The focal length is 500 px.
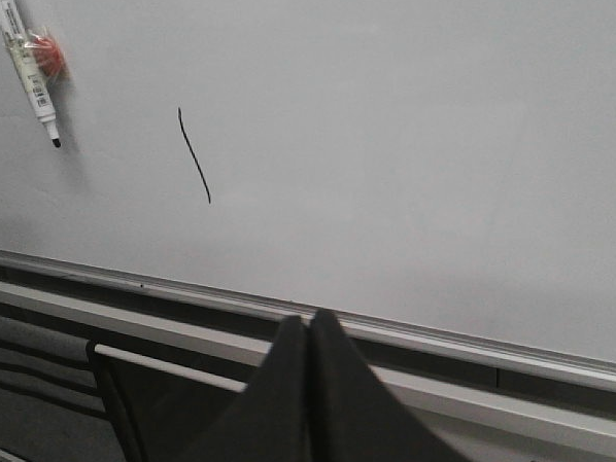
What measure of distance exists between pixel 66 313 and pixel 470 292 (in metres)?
0.422

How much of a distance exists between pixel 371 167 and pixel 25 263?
408 mm

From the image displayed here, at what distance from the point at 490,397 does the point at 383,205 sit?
15.9cm

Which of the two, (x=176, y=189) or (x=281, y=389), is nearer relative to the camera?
(x=281, y=389)

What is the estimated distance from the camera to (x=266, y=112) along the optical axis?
12.88 inches

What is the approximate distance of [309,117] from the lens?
0.315m

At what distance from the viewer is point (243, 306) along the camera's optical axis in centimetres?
41.6

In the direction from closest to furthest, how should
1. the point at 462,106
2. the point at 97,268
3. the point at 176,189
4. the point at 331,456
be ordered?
the point at 331,456 → the point at 462,106 → the point at 176,189 → the point at 97,268

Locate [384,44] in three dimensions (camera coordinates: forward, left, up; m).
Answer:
(0.275, -0.042, 0.103)

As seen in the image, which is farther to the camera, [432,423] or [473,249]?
[432,423]

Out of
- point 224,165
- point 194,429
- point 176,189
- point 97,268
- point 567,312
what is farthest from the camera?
point 194,429

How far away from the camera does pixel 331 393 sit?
0.080 metres

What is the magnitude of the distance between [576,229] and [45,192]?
0.433 metres

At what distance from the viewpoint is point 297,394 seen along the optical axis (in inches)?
3.16

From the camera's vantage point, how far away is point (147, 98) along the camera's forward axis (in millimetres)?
364

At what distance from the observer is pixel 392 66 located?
279mm

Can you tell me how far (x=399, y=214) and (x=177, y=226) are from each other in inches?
7.43

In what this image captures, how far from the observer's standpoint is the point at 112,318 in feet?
1.664

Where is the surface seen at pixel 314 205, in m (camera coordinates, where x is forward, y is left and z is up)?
(0.344, -0.005, 0.018)

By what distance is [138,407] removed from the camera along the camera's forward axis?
597mm

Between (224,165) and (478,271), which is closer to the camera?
(478,271)

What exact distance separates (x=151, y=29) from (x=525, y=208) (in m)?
0.263

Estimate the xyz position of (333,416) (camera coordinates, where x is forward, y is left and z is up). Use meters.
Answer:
(0.074, -0.004, -0.027)
